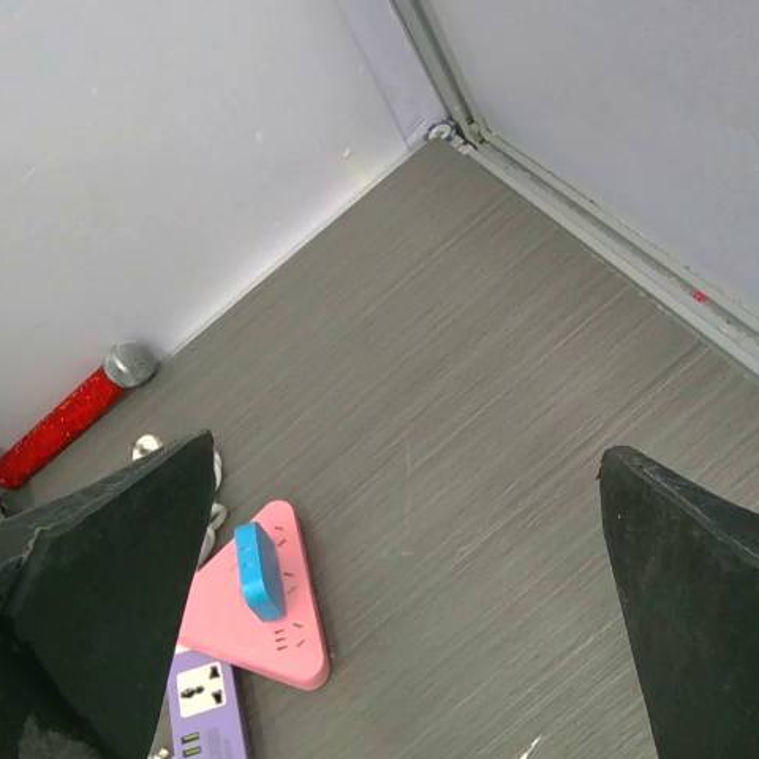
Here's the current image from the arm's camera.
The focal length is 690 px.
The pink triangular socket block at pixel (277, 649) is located 0.411 m from the end effector's fingertips.
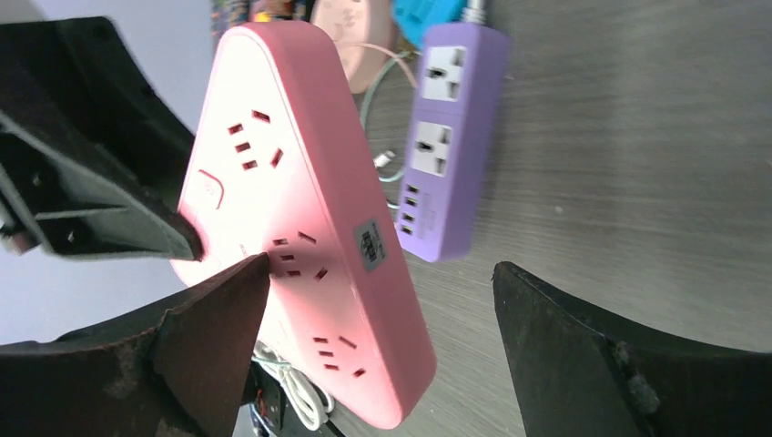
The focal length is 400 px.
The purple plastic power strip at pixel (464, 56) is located 0.159 m from the end effector's fingertips.
